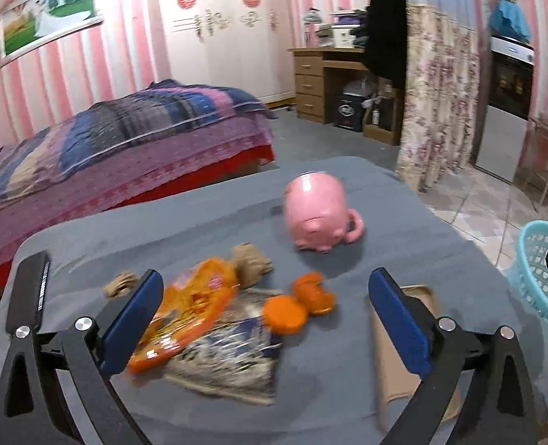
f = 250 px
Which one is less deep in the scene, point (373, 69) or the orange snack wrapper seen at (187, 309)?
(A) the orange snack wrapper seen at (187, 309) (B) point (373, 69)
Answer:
(A) the orange snack wrapper seen at (187, 309)
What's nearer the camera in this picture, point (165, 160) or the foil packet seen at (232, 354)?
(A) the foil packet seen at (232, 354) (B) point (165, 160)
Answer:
(A) the foil packet seen at (232, 354)
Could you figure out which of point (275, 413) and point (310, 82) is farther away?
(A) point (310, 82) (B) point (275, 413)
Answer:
(A) point (310, 82)
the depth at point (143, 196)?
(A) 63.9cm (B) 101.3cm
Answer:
(B) 101.3cm
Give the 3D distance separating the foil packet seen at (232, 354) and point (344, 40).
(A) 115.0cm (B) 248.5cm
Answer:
(B) 248.5cm
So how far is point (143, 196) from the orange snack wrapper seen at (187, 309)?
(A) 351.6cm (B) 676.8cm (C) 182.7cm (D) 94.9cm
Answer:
(D) 94.9cm
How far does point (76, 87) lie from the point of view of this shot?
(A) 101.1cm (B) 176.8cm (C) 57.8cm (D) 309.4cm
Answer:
(B) 176.8cm
